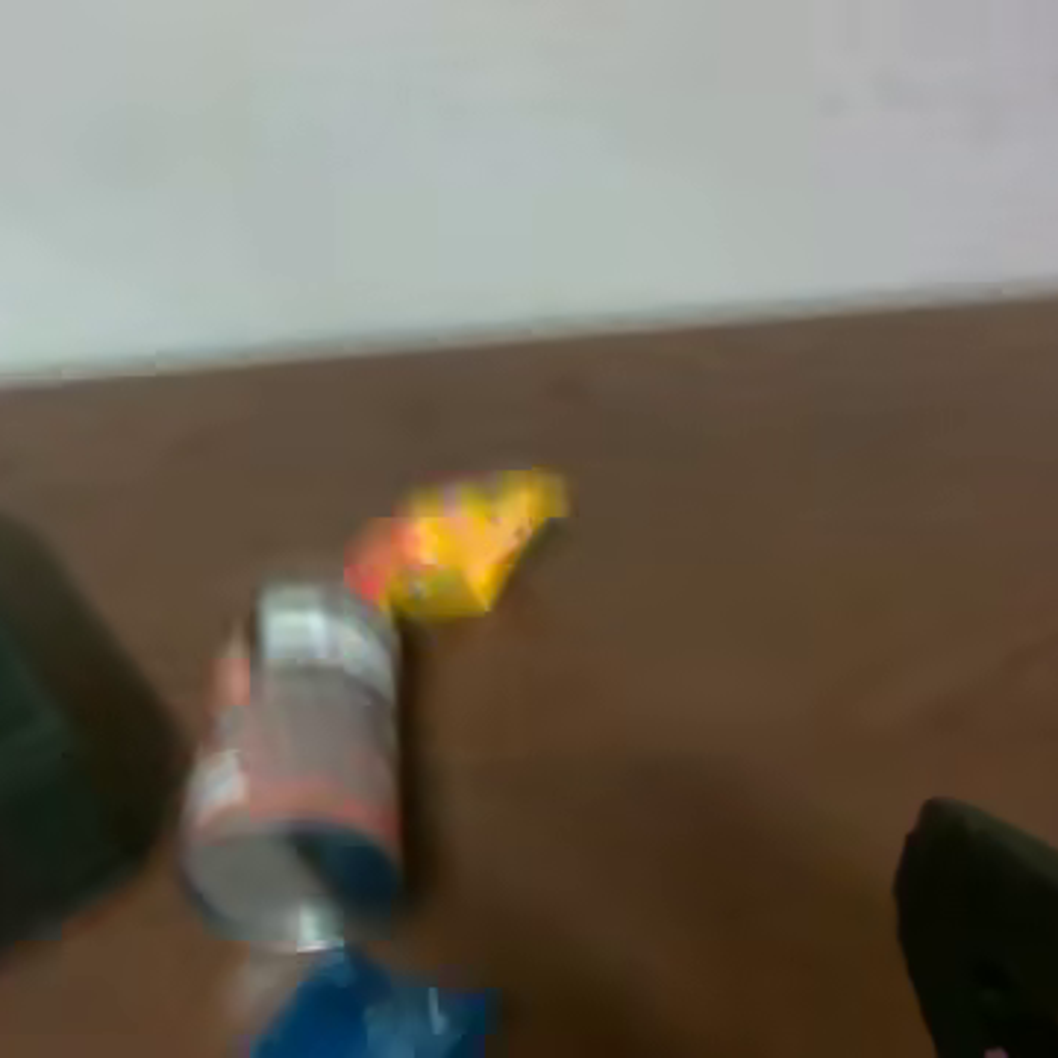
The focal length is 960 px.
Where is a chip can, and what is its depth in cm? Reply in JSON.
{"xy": [292, 797], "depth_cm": 26.3}
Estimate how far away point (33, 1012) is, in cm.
28.9
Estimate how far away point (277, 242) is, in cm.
58.2
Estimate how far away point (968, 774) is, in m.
0.331
